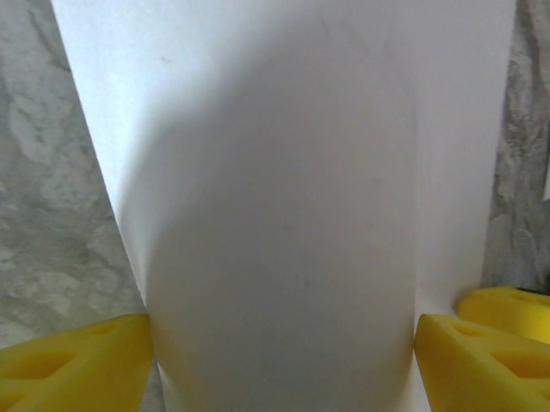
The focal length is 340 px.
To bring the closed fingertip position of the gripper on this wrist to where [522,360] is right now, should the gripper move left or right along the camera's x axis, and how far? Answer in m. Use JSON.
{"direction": "right", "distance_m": 0.049}

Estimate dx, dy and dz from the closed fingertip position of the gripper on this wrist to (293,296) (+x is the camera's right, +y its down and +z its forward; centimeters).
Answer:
(0.3, -0.6, 1.7)

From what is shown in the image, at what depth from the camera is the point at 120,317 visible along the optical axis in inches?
3.41

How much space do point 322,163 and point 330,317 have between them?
0.053 m

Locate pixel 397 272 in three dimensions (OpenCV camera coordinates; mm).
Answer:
(50, 28, 143)

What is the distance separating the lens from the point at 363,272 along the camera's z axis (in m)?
0.128

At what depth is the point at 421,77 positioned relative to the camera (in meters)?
0.129

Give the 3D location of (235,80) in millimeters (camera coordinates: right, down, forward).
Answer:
(-12, -34, 92)

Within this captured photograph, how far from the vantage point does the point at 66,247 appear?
84 millimetres

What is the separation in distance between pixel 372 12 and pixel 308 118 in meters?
0.043

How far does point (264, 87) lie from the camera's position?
96 mm

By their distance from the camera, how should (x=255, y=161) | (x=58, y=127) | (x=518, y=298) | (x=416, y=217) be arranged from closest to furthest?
1. (x=58, y=127)
2. (x=255, y=161)
3. (x=416, y=217)
4. (x=518, y=298)

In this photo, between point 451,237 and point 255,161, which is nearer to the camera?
point 255,161

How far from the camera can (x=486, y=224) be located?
0.576ft

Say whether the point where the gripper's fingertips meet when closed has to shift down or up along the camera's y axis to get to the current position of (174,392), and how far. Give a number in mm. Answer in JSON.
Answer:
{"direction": "down", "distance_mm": 23}

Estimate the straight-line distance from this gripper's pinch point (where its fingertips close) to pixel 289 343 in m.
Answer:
0.020

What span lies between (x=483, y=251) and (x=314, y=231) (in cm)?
12.0

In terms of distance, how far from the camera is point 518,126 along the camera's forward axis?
17.1 cm

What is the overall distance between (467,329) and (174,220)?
0.257ft

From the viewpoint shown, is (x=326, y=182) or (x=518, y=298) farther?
(x=518, y=298)

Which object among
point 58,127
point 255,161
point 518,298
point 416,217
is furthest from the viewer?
point 518,298

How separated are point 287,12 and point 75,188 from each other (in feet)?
0.244

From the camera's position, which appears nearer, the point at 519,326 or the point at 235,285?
the point at 235,285

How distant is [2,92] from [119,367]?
0.066 metres

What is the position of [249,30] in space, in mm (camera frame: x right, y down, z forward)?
(-8, -48, 91)

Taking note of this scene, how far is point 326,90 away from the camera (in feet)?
0.352

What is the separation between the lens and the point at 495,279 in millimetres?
193
